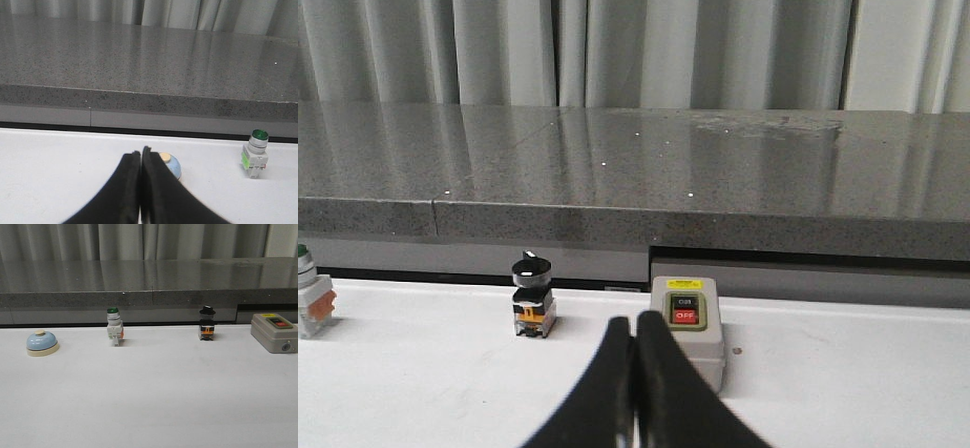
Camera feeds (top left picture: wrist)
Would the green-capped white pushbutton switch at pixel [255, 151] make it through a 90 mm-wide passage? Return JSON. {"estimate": true}
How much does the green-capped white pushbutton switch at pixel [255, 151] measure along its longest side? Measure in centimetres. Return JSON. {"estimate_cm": 8.5}
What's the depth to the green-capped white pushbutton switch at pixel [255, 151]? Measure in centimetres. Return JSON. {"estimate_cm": 44.9}
